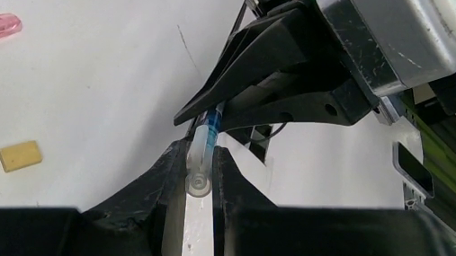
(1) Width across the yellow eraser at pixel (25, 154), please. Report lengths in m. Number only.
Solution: 0.023
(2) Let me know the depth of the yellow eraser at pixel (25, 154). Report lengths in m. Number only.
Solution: 0.337
